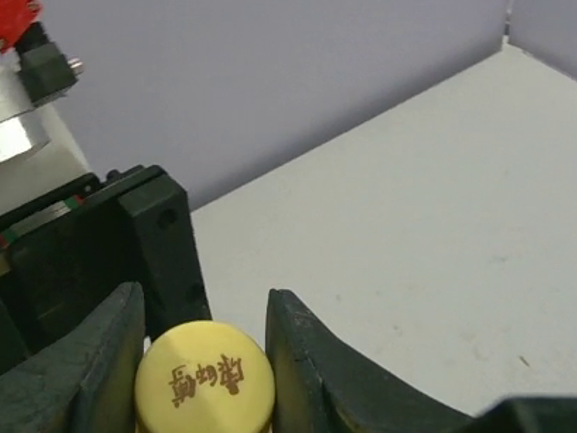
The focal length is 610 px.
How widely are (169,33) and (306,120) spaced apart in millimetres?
249

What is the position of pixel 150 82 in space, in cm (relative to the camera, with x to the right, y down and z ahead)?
(-15.6, -15.1, 67.7)

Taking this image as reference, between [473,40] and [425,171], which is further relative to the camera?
[473,40]

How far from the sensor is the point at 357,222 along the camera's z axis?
76.0 centimetres

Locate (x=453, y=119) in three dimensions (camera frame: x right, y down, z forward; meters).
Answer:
(0.221, -0.132, 0.863)

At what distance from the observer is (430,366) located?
0.622 m

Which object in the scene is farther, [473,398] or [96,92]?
[96,92]

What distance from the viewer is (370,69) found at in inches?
33.36

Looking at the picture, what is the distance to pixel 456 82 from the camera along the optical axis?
2.999 ft

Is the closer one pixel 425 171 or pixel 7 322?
pixel 7 322

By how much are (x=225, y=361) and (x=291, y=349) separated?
0.082ft

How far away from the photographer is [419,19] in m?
0.839

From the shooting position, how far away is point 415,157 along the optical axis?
0.822 m

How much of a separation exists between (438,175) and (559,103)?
0.203 meters

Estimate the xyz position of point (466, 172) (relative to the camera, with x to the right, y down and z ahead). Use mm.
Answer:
(218, -54, 792)

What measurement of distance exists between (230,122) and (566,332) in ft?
1.441

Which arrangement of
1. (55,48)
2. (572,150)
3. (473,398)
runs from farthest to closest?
(572,150) → (473,398) → (55,48)

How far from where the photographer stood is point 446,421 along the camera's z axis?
77 millimetres

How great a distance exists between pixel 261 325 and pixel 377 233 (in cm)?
18.0

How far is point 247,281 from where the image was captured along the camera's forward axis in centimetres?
72.2

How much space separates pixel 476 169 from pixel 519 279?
0.557ft

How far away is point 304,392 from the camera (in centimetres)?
9.1

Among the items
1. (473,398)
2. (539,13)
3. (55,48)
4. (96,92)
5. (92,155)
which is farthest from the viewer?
(539,13)
